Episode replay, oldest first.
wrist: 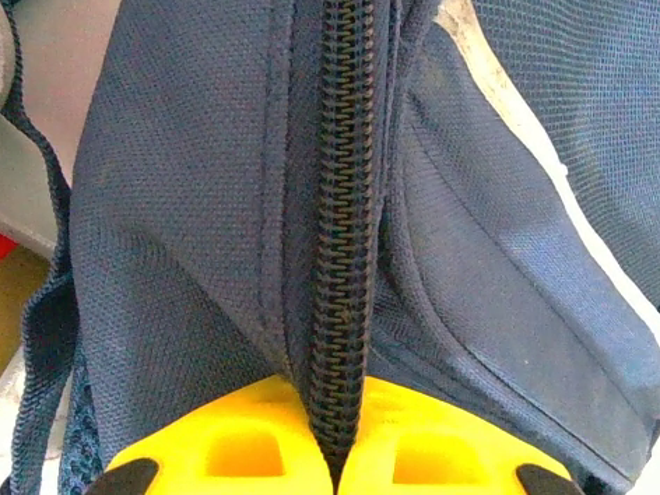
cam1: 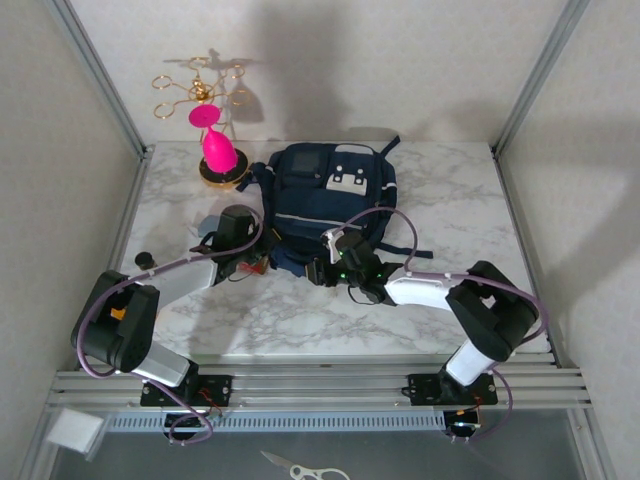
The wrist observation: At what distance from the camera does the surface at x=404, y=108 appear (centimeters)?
Approximately 9.7cm.

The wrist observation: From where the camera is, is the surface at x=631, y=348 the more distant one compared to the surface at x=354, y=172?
yes

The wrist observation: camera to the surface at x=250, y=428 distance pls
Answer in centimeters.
The surface at x=250, y=428 sits about 7.2cm away.

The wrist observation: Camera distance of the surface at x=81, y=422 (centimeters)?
Approximately 12.0cm.

